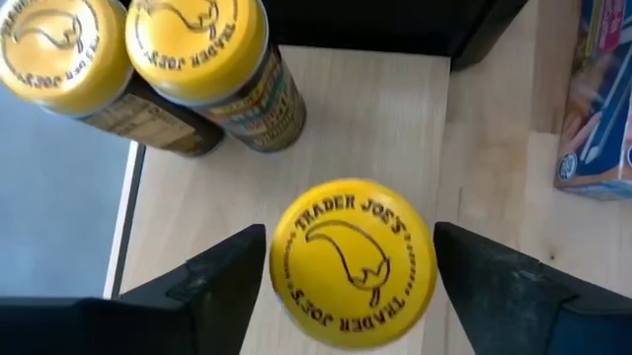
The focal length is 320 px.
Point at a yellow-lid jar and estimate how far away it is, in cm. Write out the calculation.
Pixel: (354, 258)
Opposite edges: (270, 264), (435, 264)
Size in pixels = 435 - 270 = 165 px
True size ≈ 4.4 cm
Distance from the camera = focal length * true size / size in pixels = 320 * 4.4 / 165 = 8.5 cm
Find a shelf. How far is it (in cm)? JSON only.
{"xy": [395, 128], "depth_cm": 19.8}
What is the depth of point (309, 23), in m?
0.205
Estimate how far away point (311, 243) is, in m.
0.086
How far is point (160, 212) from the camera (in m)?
0.209
